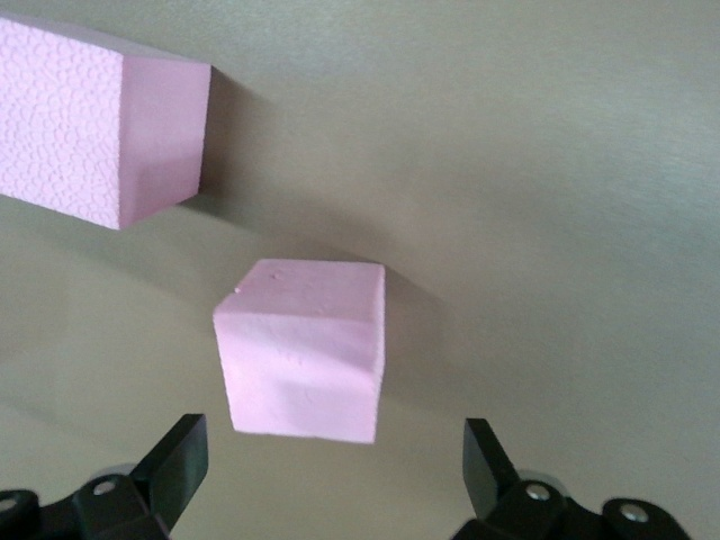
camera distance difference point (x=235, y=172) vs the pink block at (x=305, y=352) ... 3.7 cm
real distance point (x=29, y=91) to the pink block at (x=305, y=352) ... 12.9 cm
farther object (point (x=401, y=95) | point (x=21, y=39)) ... point (x=401, y=95)
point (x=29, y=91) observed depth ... 14.3 cm
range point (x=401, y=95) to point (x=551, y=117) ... 6.3 cm
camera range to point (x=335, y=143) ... 19.6 cm
